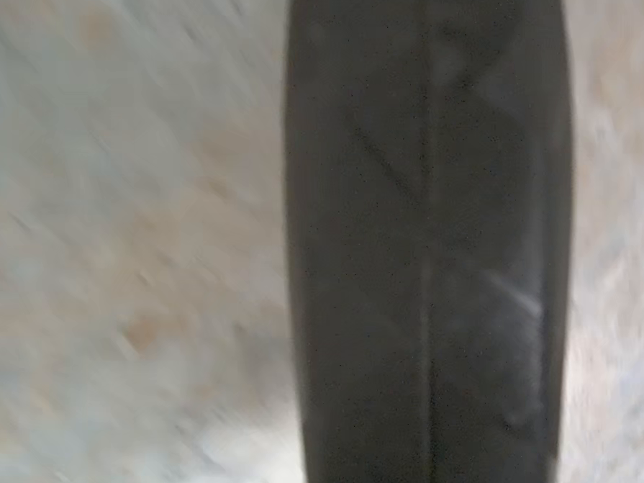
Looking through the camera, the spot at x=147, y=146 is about 109 millimeters away.
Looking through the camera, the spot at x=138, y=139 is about 109 millimeters away.
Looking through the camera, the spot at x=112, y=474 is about 124 millimeters away.
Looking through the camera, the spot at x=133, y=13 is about 105 millimeters away.
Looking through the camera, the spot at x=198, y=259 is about 113 millimeters away.
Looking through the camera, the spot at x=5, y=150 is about 112 millimeters away.
